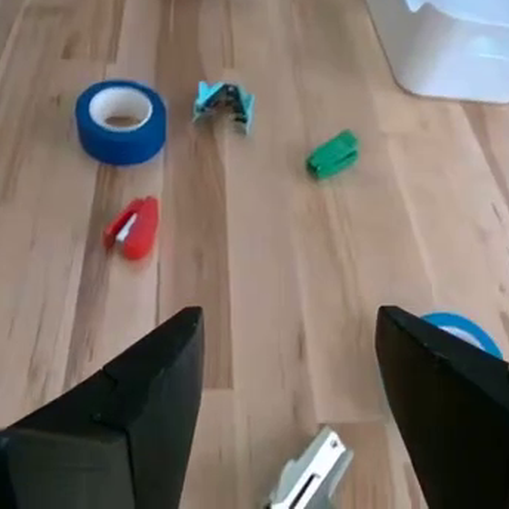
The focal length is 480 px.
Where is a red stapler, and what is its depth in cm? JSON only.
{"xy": [129, 233], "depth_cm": 28.7}
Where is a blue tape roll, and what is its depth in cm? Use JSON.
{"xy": [116, 144], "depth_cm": 31.8}
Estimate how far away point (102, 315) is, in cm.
26.9
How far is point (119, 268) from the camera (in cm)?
28.8
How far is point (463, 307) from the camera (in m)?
0.314
